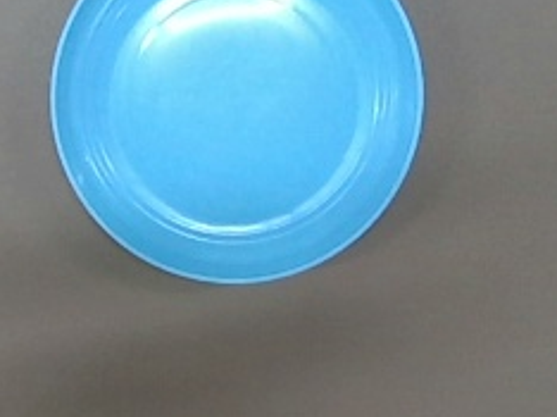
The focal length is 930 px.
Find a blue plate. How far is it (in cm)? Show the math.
Pixel: (236, 91)
Edge pixels: (53, 96), (422, 96)
Apparent size = 422 − 53 = 369 px
Actual size ≈ 19.7 cm
Distance = focal length × actual size / apparent size = 930 × 19.7 / 369 = 49.7 cm
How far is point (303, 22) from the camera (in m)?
0.498
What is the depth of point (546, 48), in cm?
51.1
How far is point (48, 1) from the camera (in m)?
0.501
